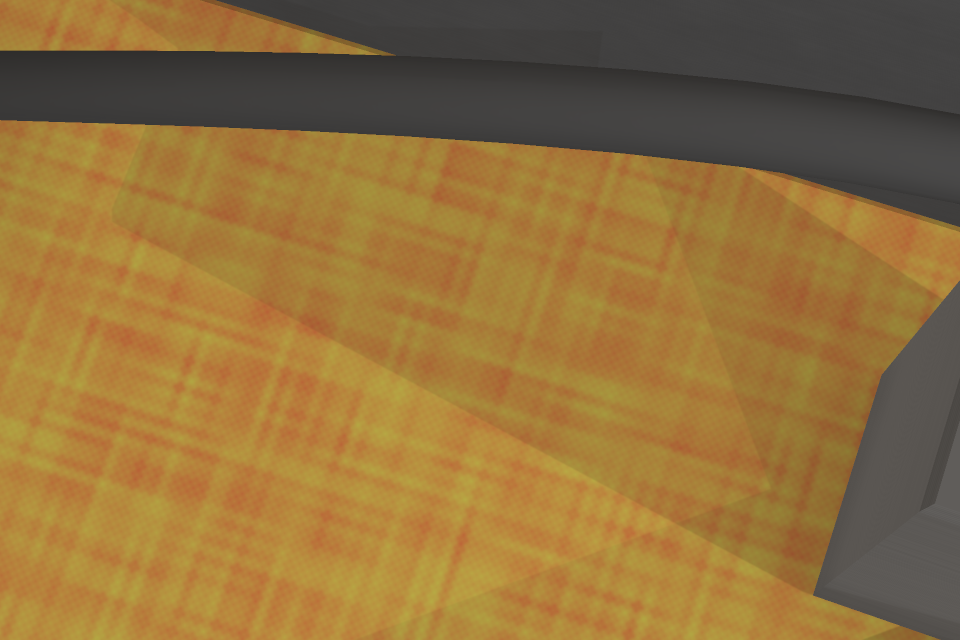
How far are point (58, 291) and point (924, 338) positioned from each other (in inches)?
8.55

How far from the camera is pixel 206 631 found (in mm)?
505

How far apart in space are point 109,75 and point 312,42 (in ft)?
0.537

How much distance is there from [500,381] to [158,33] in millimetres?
130

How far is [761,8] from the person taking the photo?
2.691ft

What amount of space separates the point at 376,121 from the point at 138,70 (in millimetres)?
53

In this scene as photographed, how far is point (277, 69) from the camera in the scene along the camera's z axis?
364 millimetres

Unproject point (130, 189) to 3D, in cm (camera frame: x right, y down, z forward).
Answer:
(-9.0, -3.4, 53.4)

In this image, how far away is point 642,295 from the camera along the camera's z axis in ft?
1.726

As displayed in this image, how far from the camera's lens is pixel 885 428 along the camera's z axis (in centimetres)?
47.3

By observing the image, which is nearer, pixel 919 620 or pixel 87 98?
pixel 87 98

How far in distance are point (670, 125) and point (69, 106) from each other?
0.124 metres

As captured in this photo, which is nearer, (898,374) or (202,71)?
(202,71)

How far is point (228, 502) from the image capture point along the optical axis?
1.684ft

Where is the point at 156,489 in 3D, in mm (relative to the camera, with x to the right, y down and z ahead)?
(-80, 42, 514)

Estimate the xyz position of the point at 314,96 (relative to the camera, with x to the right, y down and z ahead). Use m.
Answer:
(-0.029, -0.039, 0.359)

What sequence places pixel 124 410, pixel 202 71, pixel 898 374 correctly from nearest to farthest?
pixel 202 71
pixel 898 374
pixel 124 410

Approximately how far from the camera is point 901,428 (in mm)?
445

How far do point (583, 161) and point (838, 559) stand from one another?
0.410 feet

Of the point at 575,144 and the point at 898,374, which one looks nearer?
the point at 575,144

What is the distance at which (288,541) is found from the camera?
1.676ft

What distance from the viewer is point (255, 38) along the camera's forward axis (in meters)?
0.544

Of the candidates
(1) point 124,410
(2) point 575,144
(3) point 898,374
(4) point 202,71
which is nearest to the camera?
(2) point 575,144
